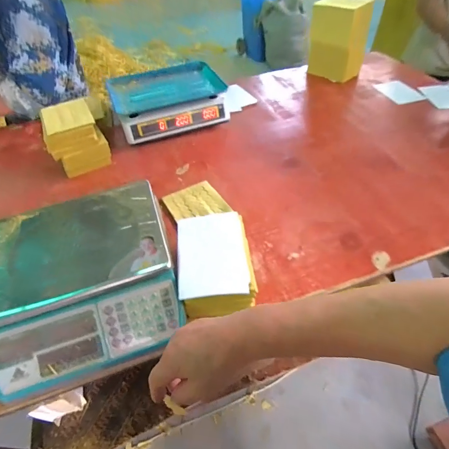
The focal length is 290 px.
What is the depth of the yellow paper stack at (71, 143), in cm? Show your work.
Edges: (60, 103), (85, 173)
Real size ≈ 20.4 cm
Apparent size = √((85 − 60)² + (173 − 103)²) = 74 px
Distance from the camera = focal length × real size ÷ apparent size = 290 × 20.4 ÷ 74 = 79.9 cm
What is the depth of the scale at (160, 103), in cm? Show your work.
Edges: (113, 112), (227, 86)
Real size ≈ 36.9 cm
Apparent size = √((227 − 113)² + (112 − 86)²) = 117 px
Distance from the camera = focal length × real size ÷ apparent size = 290 × 36.9 ÷ 117 = 91.5 cm
